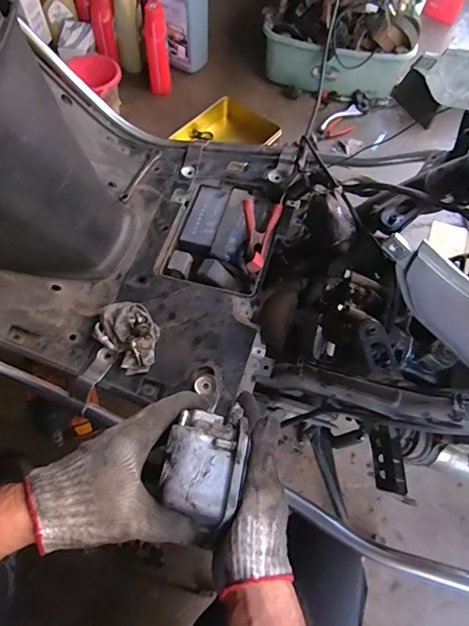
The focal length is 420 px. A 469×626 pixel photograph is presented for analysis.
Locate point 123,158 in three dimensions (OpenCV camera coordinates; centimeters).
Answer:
(-18.9, -26.4, 71.8)

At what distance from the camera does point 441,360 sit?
1.689 feet

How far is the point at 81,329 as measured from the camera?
1.954ft

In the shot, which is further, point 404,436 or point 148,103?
point 148,103

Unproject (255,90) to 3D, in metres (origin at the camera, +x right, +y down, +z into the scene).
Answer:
(0.068, -0.721, 1.366)

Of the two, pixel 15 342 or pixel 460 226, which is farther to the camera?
pixel 460 226

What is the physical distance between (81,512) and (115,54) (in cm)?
138.6

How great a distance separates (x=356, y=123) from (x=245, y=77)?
0.399m

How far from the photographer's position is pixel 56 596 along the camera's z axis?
0.715 m

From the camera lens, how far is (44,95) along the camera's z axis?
1.602 ft

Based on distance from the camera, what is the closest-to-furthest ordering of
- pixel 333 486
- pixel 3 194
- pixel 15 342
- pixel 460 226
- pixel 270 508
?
pixel 270 508
pixel 3 194
pixel 15 342
pixel 333 486
pixel 460 226

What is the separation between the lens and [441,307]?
286 mm

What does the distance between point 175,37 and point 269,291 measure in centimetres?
103.4

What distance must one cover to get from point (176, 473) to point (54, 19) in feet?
4.557

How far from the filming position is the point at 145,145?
29.23 inches

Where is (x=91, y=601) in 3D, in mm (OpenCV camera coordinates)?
(-242, 490, 714)

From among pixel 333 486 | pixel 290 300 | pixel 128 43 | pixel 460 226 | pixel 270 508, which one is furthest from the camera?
pixel 128 43

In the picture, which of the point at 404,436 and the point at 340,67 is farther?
the point at 340,67

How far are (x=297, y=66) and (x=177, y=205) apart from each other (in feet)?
2.811

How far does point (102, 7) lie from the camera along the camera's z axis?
3.863 ft

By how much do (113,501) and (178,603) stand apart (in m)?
0.526

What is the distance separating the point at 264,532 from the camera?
0.301 meters

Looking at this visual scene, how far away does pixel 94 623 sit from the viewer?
699mm
